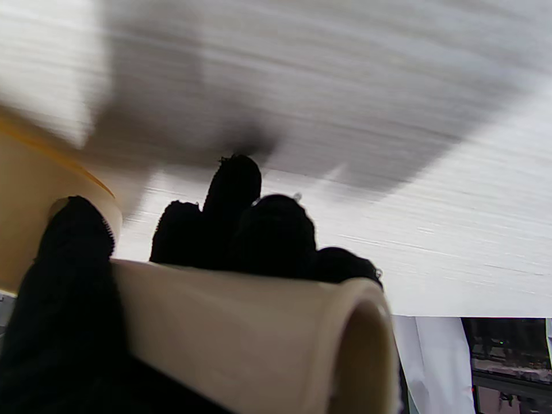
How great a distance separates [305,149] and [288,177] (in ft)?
0.070

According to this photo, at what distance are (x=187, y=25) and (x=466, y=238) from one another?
166 mm

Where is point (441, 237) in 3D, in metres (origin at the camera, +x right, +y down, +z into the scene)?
(0.083, 0.016, 0.173)

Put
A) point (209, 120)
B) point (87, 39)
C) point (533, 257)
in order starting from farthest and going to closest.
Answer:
point (533, 257), point (209, 120), point (87, 39)

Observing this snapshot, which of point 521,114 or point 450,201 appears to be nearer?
point 521,114

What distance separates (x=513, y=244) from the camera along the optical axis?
0.573 feet

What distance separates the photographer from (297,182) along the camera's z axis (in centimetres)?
12.5

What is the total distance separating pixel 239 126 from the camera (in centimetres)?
9.2

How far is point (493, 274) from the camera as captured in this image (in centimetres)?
24.2

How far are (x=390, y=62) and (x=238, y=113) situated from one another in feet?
0.124

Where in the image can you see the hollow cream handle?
(241, 328)

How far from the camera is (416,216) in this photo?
0.148 metres

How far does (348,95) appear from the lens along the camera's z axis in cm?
7.8

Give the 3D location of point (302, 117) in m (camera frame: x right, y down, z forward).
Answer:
(0.007, -0.024, 0.087)

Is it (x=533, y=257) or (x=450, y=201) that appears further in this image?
(x=533, y=257)

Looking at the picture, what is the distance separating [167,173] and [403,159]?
0.087m

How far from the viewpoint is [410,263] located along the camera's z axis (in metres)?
0.235

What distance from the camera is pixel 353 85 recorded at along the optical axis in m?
0.075
